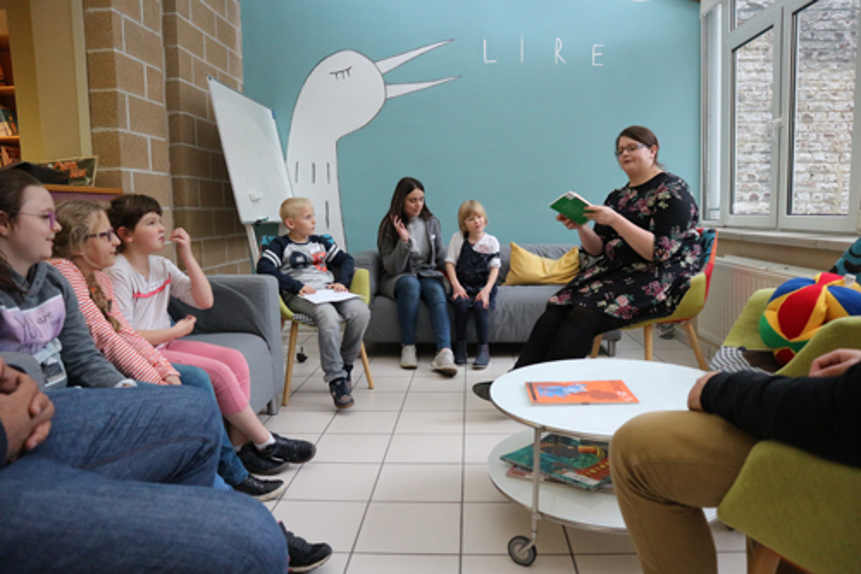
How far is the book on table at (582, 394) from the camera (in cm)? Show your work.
Edges: (528, 394), (630, 391)
True span ~ 30.3 cm
Apparent span = sqrt((630 - 528)**2 + (394 - 391)**2) = 102 px
Focal length ~ 560 px
Depth = focal length * true span / apparent span = 560 * 30.3 / 102 = 166.4 cm
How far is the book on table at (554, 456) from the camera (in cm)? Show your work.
Edges: (500, 457), (610, 477)
True span ~ 34.9 cm
Apparent span = sqrt((610 - 500)**2 + (477 - 457)**2) = 112 px
Depth = focal length * true span / apparent span = 560 * 34.9 / 112 = 174.5 cm
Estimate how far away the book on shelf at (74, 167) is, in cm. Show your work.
Edges: (44, 164), (97, 164)
True span ~ 25.9 cm
Apparent span = 97 - 44 = 53 px
Depth = focal length * true span / apparent span = 560 * 25.9 / 53 = 273.7 cm
